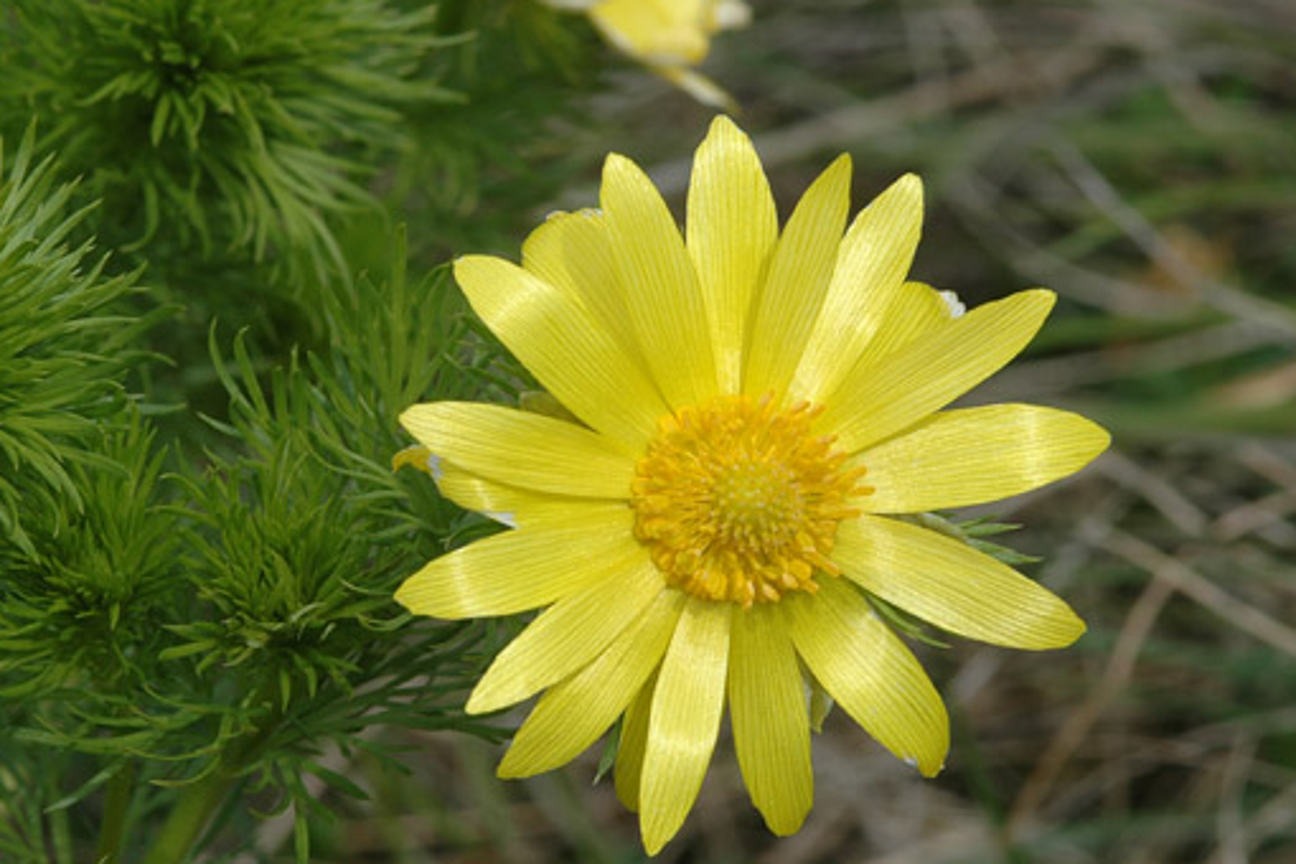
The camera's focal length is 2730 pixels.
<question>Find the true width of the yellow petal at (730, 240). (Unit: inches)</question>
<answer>0.3 inches</answer>
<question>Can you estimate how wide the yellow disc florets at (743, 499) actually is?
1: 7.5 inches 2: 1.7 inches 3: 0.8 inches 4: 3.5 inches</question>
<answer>3: 0.8 inches</answer>
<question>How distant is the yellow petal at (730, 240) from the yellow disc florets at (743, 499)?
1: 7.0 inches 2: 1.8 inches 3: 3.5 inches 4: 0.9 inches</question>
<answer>4: 0.9 inches</answer>
